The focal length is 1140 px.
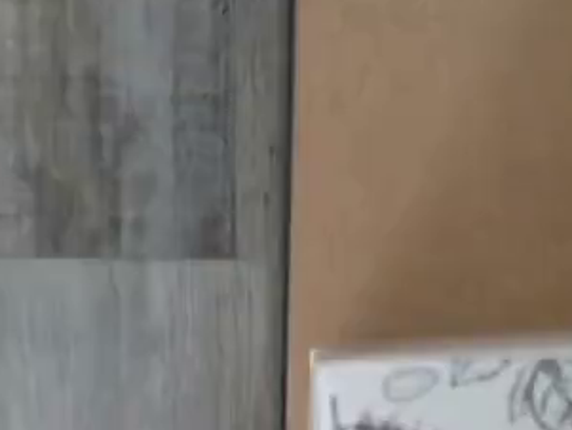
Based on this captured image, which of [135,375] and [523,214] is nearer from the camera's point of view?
[523,214]

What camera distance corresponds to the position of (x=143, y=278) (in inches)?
14.80

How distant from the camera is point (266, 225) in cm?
37.9

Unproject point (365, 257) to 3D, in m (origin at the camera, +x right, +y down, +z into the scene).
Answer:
(0.021, 0.011, 0.303)

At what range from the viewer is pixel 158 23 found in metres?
0.385

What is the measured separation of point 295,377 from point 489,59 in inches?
3.89

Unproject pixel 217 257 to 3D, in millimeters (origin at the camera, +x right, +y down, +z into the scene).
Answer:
(-23, 14, 378)

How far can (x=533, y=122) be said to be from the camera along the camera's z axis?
0.307 metres

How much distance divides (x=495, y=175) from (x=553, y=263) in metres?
0.028

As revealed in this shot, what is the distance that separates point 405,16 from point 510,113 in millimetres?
38

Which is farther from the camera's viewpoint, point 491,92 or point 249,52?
point 249,52

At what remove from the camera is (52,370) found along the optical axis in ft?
1.220

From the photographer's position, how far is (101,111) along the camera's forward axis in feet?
1.252

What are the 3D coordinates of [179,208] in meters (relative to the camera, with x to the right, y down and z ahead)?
(-0.035, -0.002, 0.379)

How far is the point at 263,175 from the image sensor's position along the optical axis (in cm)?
38.1

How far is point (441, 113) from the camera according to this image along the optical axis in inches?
12.08

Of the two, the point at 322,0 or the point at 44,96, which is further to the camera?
the point at 44,96

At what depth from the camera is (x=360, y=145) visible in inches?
12.05

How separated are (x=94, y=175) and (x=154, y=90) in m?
0.035

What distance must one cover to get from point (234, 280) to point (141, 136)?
0.185ft

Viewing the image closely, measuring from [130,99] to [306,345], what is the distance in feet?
0.402
